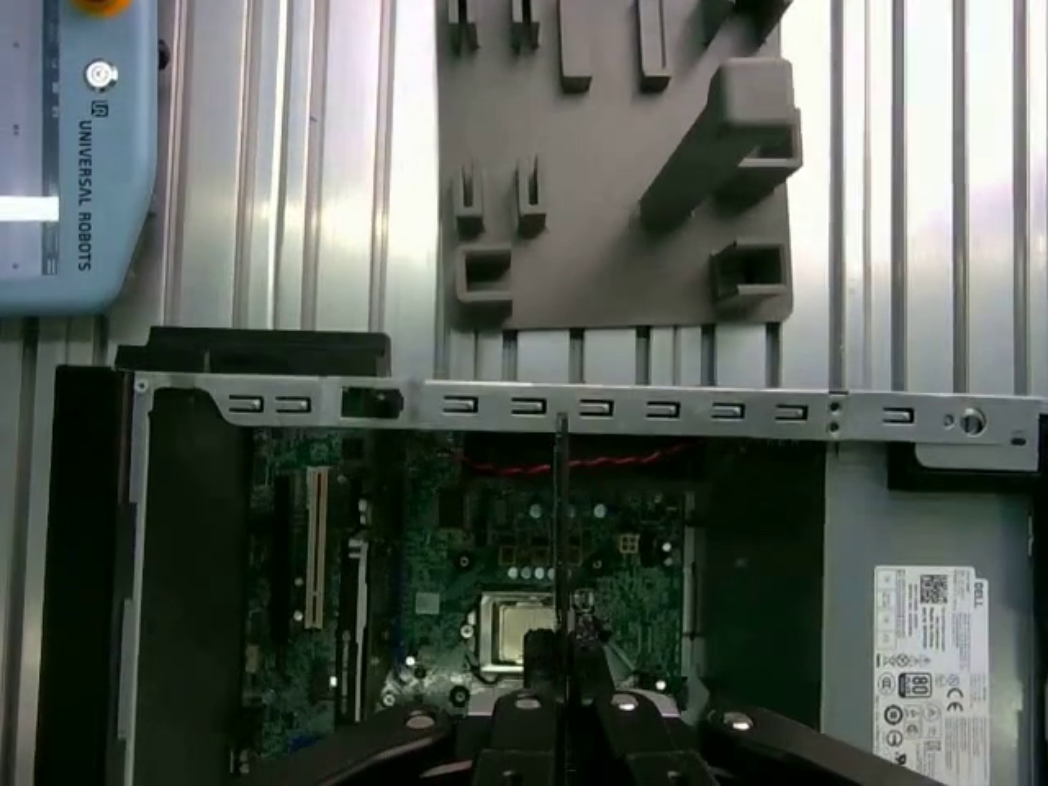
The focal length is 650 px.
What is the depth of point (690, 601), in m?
0.376
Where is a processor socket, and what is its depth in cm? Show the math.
Location: (508, 614)
Edge pixels: (516, 591), (516, 673)
Size in the image = 673 - 591 = 82 px
Actual size ≈ 4.5 cm
Distance = focal length × actual size / size in the image = 650 × 4.5 / 82 = 35.7 cm
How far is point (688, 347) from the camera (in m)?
0.387
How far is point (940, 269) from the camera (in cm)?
39.4
